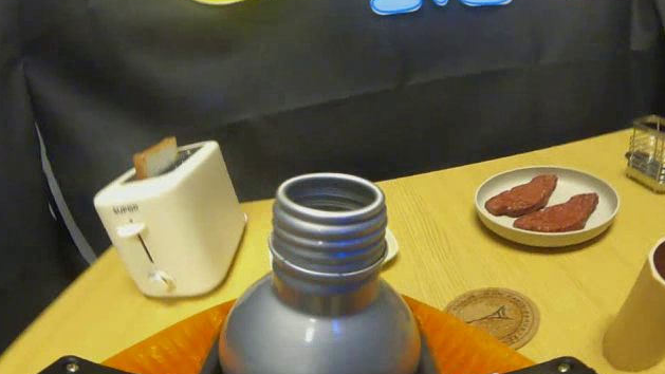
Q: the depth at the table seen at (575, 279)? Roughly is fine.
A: About 11 in.
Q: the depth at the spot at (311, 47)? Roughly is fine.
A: About 23 in.
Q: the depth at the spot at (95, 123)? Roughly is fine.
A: About 25 in.
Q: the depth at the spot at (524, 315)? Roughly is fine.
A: About 10 in.
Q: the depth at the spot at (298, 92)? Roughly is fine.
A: About 25 in.
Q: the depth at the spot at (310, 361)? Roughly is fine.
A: About 3 in.
